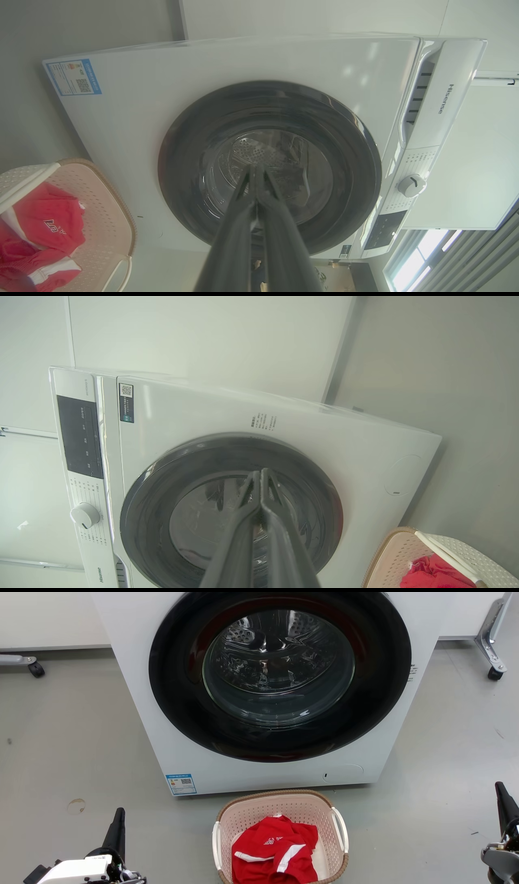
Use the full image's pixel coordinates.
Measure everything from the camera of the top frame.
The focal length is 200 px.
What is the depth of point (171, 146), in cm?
40.1
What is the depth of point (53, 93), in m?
0.429
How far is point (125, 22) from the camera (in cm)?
64.8
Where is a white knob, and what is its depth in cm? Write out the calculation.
Location: (411, 185)
Edge pixels: (403, 194), (421, 177)
Size in pixels = √((421 - 403)² + (194 - 177)²) = 25 px
Real size ≈ 5.9 cm
Depth = focal length × real size / size in pixels = 200 × 5.9 / 25 = 47.2 cm
